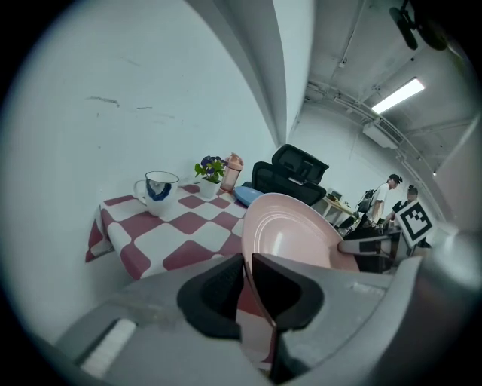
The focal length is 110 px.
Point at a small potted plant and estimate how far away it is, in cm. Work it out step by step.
Pixel: (212, 166)
Edge pixels: (210, 157), (210, 197)
Size in the image = 197 - 157 = 40 px
Real size ≈ 15.2 cm
Distance = focal length * real size / size in the image = 110 * 15.2 / 40 = 41.8 cm
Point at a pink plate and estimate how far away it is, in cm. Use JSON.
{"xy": [280, 225], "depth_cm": 17.9}
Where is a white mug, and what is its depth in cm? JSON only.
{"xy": [161, 184], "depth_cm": 20.2}
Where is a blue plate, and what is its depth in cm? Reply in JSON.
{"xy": [246, 194], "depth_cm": 62.5}
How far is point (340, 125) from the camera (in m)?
2.214
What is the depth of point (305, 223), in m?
0.203
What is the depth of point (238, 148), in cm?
76.7
